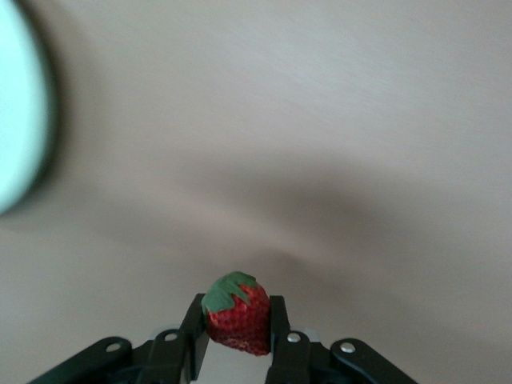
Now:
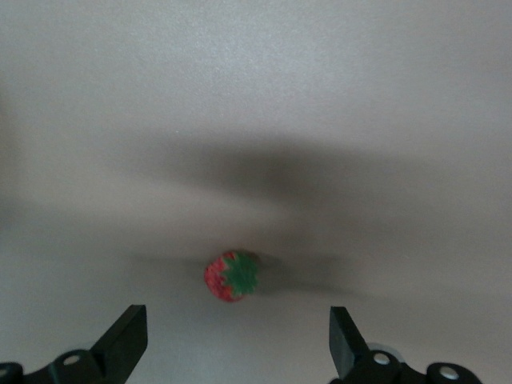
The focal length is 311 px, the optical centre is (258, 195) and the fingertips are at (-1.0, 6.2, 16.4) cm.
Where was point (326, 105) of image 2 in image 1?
[396, 124]
